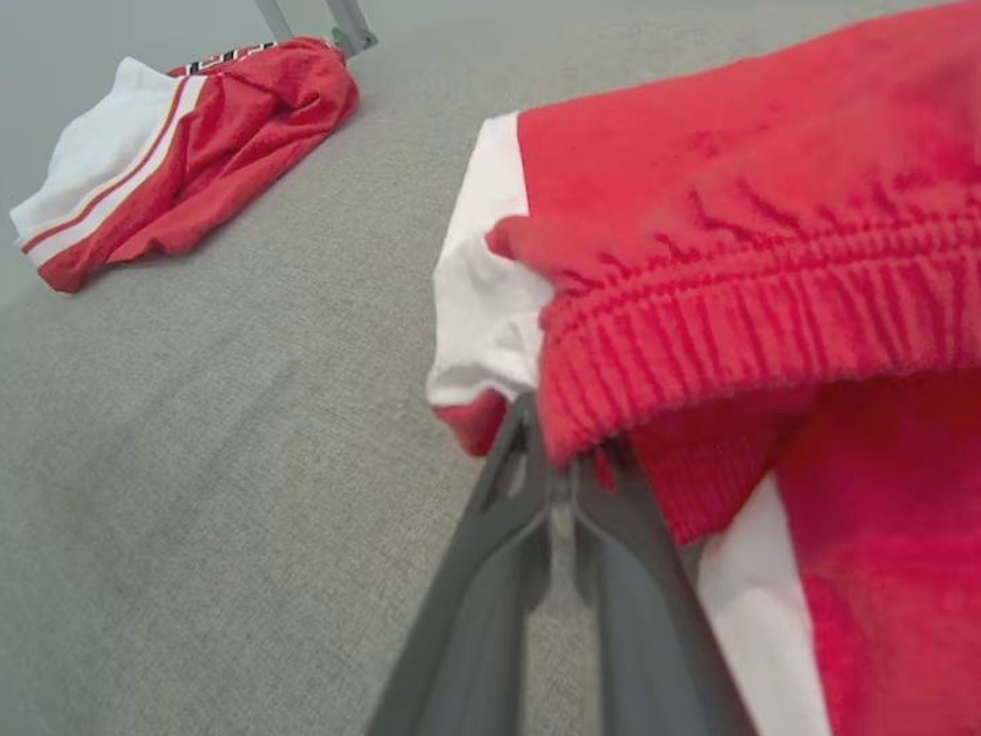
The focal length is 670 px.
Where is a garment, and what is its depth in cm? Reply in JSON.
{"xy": [190, 138], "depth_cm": 40.4}
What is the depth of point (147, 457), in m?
0.259
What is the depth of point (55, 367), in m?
0.330
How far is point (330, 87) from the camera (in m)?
0.398
